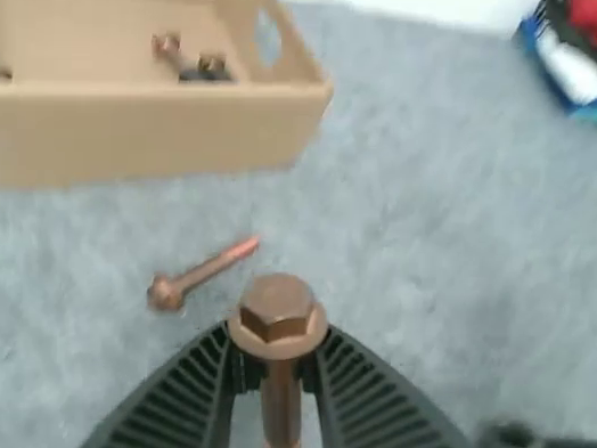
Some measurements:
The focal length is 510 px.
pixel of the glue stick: Can't see any glue stick
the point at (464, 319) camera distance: 34.3 cm
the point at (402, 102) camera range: 46.9 cm
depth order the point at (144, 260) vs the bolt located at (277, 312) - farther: The point at (144, 260)
